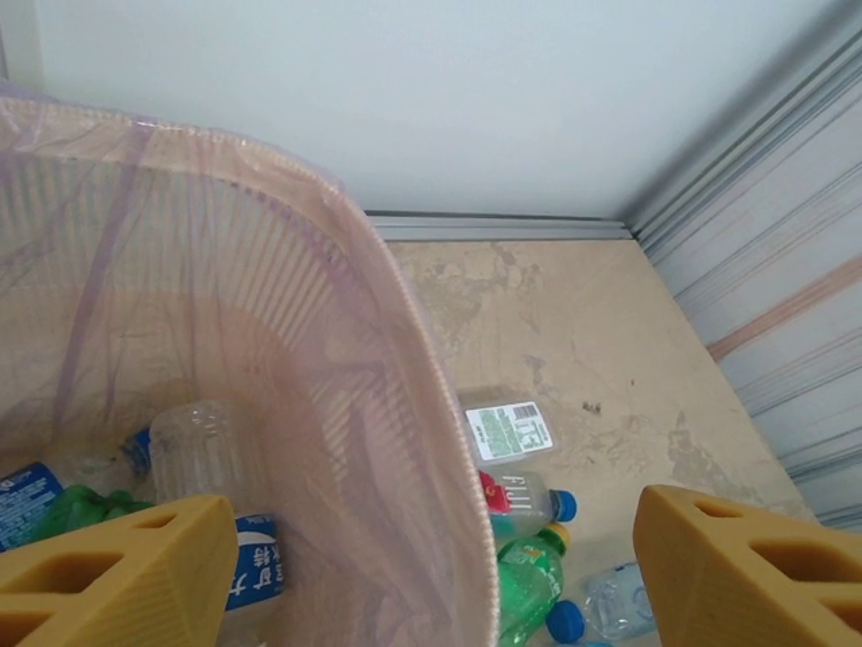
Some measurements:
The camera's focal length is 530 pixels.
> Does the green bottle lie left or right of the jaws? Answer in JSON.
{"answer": "right"}
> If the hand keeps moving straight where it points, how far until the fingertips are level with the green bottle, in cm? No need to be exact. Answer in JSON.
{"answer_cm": 25}
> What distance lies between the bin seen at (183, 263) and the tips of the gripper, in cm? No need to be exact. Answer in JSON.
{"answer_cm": 22}
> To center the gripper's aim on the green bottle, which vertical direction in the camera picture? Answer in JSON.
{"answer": "down"}
